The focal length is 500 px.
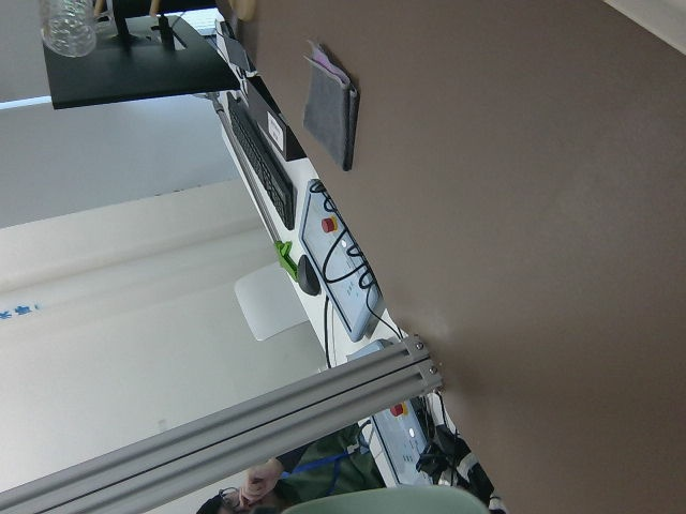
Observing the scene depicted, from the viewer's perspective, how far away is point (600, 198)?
332mm

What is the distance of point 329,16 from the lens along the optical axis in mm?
603

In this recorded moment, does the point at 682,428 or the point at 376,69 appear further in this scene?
the point at 376,69

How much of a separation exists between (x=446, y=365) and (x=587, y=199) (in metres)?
0.289

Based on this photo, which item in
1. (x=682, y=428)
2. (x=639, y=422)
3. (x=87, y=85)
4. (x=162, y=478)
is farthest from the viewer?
(x=87, y=85)

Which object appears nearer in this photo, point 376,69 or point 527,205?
point 527,205

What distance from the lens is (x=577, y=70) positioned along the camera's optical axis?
32.1 centimetres

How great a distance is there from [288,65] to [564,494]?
661 mm

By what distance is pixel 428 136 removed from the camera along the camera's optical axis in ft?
1.606

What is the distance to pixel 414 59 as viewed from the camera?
1.559 feet

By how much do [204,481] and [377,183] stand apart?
37.9cm

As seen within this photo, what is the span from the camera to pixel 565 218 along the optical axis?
1.193 ft

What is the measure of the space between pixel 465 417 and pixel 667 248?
1.081 feet

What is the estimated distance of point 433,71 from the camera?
45.4cm

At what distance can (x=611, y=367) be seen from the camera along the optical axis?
36.2 centimetres

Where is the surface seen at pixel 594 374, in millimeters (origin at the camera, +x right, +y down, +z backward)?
(191, 87, -379)

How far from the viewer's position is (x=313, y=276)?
1211mm

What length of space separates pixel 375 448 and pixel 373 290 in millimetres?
550

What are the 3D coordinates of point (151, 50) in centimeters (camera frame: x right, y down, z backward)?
(-37.6, -41.1, -97.6)

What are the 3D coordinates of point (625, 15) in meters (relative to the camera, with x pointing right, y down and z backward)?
(0.161, -0.140, -0.283)

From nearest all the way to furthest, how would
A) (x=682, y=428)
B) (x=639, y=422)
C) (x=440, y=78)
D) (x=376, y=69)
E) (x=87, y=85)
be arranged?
(x=682, y=428) → (x=639, y=422) → (x=440, y=78) → (x=376, y=69) → (x=87, y=85)

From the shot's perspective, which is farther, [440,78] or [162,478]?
[162,478]

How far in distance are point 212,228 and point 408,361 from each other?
212.6 centimetres
